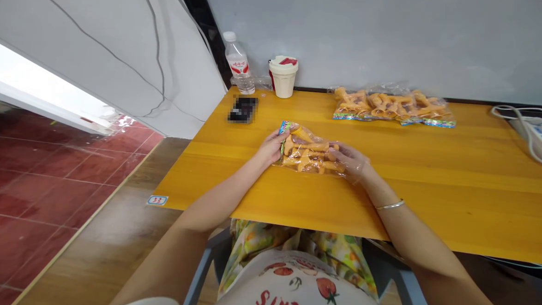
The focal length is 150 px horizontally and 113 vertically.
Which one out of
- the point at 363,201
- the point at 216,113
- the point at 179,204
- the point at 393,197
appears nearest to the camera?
the point at 393,197

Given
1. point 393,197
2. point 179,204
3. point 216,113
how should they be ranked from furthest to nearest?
point 216,113
point 179,204
point 393,197

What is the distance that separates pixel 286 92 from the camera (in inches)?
20.00

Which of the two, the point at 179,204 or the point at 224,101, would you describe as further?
the point at 224,101

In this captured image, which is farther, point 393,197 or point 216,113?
point 216,113

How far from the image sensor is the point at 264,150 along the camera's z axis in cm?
34.7

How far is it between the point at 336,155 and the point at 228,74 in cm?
58.1

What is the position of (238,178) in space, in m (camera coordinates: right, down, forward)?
(-0.068, 0.073, 0.327)

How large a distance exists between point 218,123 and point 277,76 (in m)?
0.271

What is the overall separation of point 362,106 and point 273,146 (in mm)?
350

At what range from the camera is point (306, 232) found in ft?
1.674

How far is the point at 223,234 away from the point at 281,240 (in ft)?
0.788

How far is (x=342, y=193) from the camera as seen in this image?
0.322 m

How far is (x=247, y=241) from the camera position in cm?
47.7

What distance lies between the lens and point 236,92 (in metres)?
0.569

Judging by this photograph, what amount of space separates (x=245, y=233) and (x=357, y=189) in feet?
1.348

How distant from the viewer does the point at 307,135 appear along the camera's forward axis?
0.370m

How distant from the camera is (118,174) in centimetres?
145.6

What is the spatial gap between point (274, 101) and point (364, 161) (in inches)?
16.47

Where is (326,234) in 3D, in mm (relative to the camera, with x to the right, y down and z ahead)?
(180, 350, 475)

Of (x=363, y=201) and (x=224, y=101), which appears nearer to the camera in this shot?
(x=363, y=201)

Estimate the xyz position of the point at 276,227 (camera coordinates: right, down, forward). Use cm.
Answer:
(2.1, 31.7, 48.7)

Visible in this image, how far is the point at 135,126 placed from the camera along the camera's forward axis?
1.750 m
